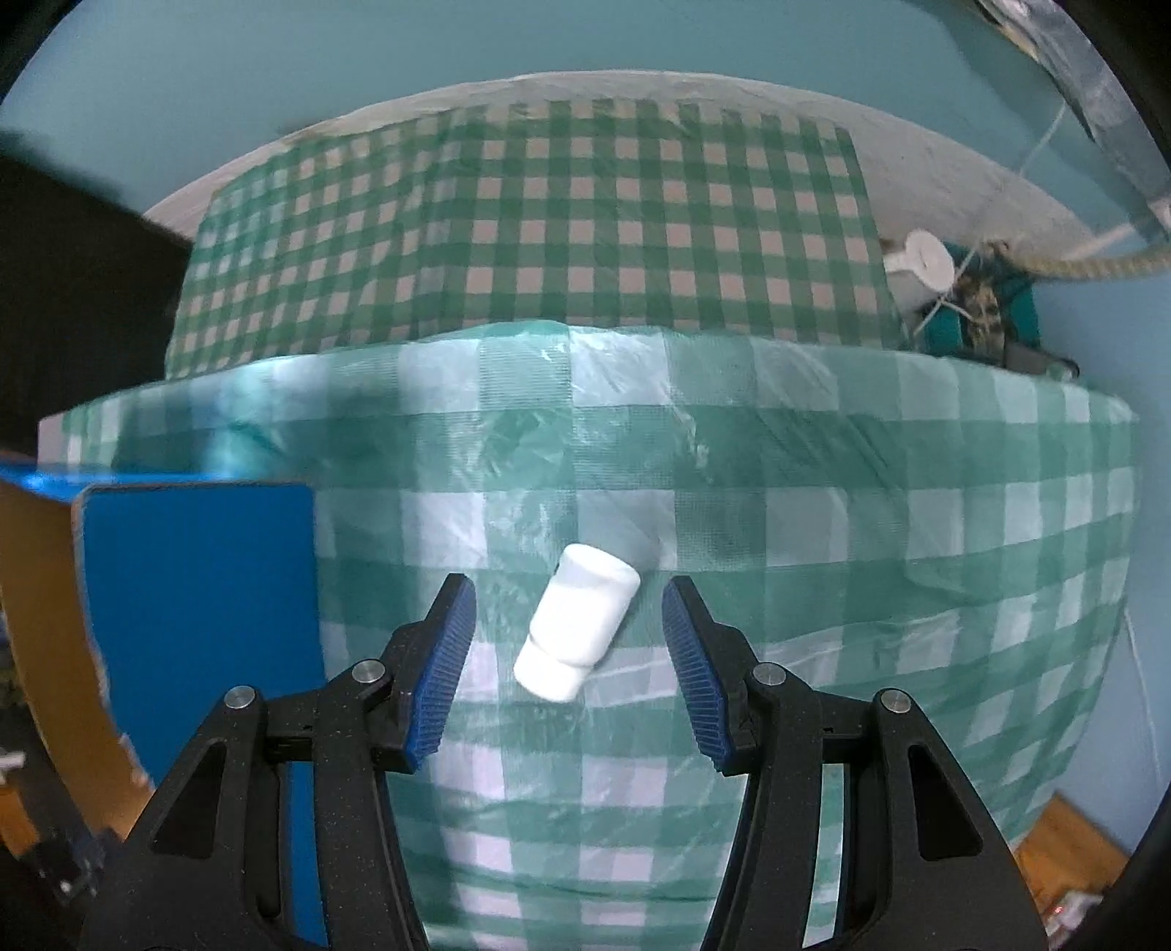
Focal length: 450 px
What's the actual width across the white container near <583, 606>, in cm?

Around 2.7 cm across.

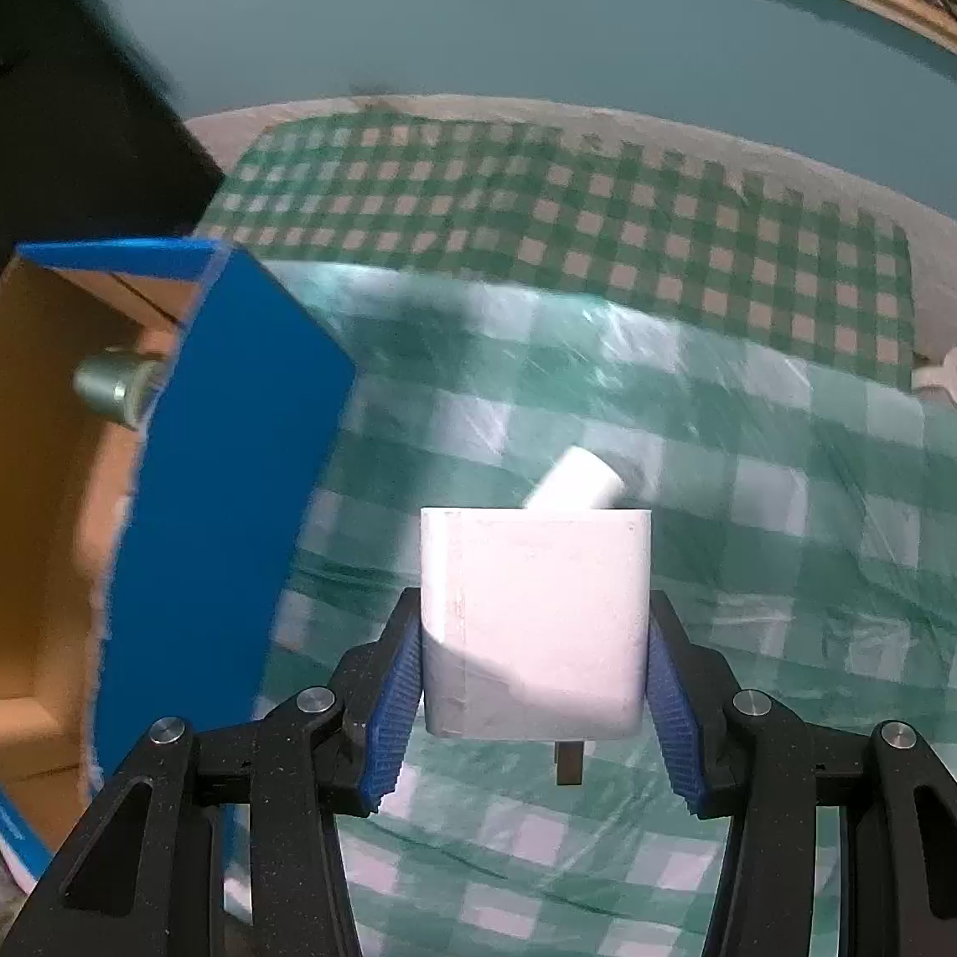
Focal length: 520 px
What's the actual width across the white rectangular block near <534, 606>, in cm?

Around 4.5 cm across.

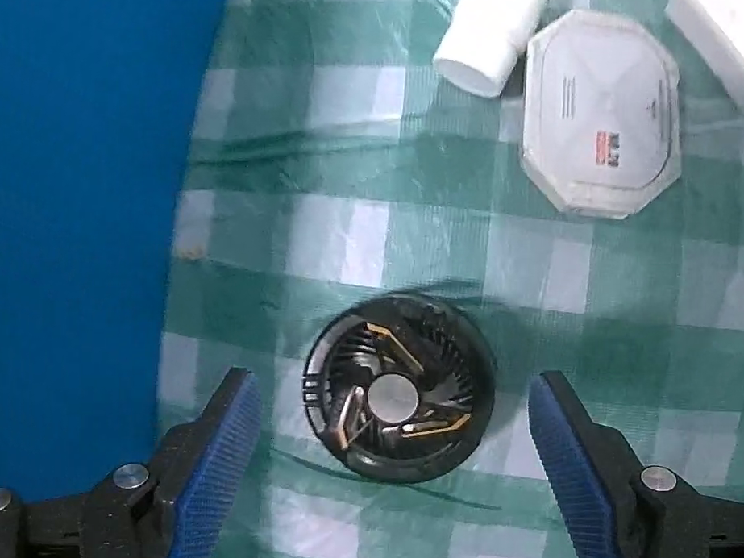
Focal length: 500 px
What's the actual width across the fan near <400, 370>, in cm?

Around 5.8 cm across.

